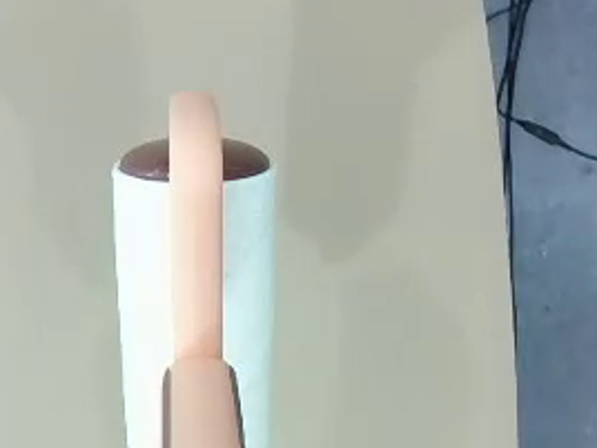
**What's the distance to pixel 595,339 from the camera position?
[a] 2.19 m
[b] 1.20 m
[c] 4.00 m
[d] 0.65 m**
[b]

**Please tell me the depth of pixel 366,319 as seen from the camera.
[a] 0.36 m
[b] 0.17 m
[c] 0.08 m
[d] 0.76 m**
[a]

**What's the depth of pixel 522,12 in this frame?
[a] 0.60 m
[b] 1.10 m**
[b]

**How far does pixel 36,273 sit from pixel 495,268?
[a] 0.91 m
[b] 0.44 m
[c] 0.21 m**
[c]

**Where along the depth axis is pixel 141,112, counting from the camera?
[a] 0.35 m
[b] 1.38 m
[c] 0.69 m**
[a]

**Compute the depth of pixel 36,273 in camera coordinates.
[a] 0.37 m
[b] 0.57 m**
[a]

